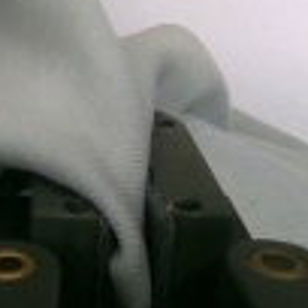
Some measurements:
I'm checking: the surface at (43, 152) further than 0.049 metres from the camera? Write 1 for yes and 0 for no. 1
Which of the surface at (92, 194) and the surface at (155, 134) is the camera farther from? The surface at (155, 134) is the farther one.
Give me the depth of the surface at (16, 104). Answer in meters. Approximately 0.096 metres.
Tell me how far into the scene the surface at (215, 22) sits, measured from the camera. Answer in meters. Estimated at 0.426 metres.
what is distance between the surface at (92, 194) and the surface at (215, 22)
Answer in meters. Approximately 0.352 metres.
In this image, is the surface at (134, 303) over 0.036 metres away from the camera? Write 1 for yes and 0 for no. 1
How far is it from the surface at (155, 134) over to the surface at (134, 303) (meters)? I'd say 0.032 metres.
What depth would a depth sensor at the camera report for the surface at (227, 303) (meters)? 0.075 metres from the camera.
